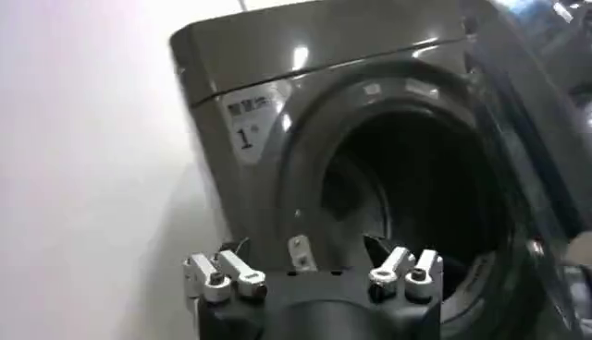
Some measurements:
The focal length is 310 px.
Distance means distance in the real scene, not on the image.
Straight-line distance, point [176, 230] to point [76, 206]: 13 in.
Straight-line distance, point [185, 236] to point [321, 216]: 29 in.
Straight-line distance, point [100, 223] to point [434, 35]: 44 in.
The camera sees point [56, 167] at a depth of 40 in.
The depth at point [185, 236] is 43 in.
